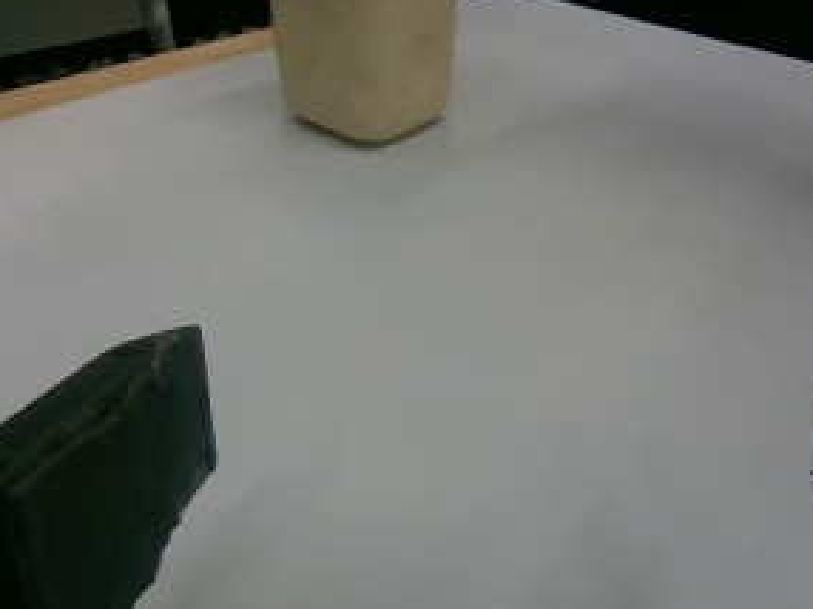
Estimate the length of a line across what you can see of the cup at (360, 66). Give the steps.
Actual size: about 9.9 cm
Endpoints: (280, 66), (453, 66)
Size in the image = 453 - 280 = 173 px
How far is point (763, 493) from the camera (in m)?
0.192
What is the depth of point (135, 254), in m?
0.264
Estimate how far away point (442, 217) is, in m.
0.303
